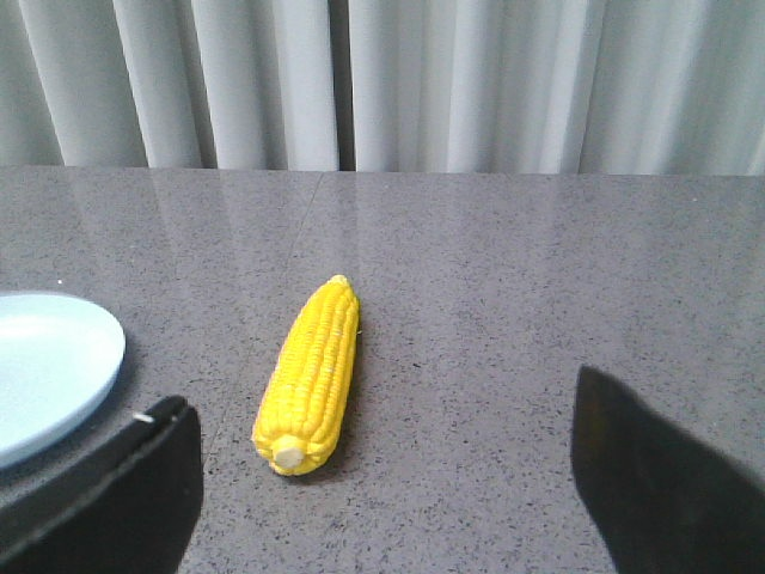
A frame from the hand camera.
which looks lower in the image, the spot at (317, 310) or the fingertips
The fingertips are lower in the image.
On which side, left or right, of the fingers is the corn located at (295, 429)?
Measured against the claw, the corn located at (295, 429) lies left.
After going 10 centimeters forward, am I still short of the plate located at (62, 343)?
yep
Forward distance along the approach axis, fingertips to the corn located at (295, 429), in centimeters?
The approach-axis offset between the TCP and the corn located at (295, 429) is 16.7 centimeters.
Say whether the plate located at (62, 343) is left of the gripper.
yep
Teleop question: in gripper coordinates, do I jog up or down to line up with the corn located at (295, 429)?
In the end effector's frame, the vertical direction toward the corn located at (295, 429) is down.
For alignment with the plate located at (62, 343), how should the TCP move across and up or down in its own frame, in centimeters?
Aligning the claw with the plate located at (62, 343) in the end effector's frame takes 23.9 centimeters left and 13.2 centimeters down.
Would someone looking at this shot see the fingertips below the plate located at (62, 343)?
Yep.
